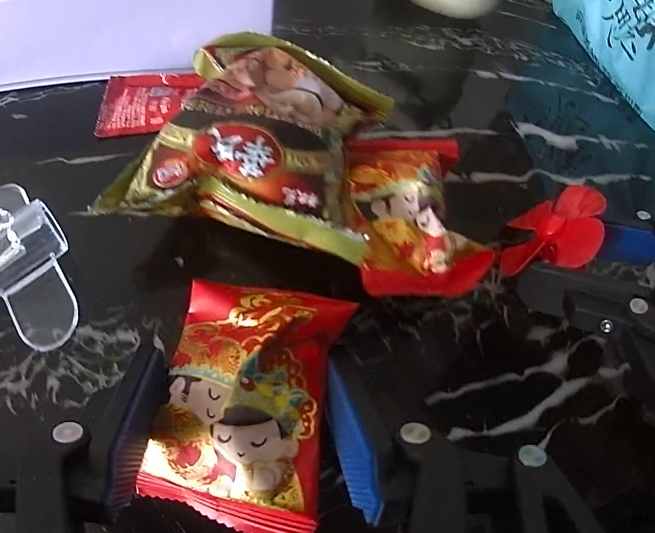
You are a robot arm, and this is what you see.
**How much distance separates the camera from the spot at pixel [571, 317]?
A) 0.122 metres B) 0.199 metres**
A

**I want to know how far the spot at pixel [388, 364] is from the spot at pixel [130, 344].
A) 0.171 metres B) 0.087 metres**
B

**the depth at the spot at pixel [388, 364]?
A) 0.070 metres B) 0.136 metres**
B

